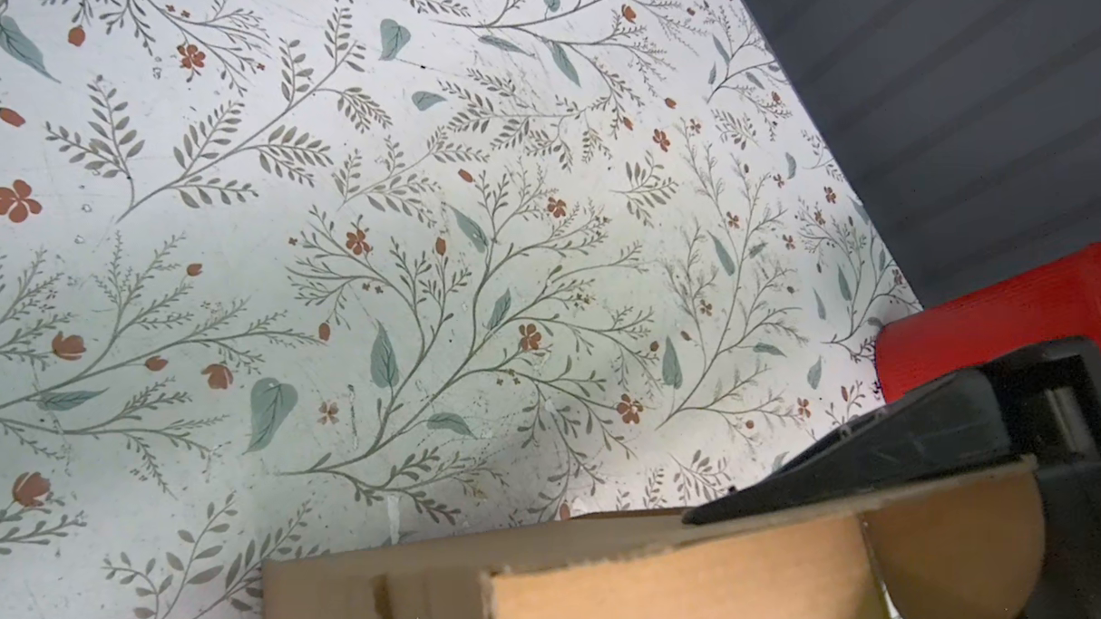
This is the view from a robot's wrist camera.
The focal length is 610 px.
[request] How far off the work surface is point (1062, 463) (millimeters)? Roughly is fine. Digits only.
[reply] 203
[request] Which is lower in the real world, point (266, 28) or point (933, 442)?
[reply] point (266, 28)
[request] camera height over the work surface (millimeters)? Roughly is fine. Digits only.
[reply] 269
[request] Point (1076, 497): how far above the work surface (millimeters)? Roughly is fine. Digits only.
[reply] 203
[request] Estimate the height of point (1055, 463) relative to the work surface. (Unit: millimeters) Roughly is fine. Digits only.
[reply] 202
